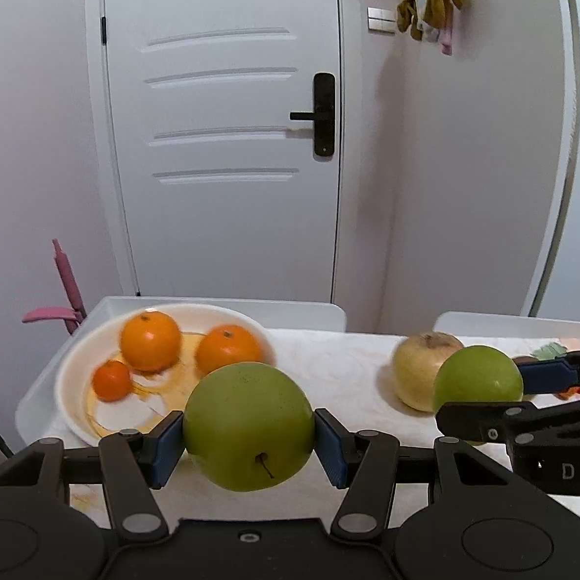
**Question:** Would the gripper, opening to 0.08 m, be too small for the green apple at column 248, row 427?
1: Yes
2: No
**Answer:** 2

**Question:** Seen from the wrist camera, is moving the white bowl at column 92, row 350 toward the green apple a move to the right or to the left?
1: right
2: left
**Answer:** 1

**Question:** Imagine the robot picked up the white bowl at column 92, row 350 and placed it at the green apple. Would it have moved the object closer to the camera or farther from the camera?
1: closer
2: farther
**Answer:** 1

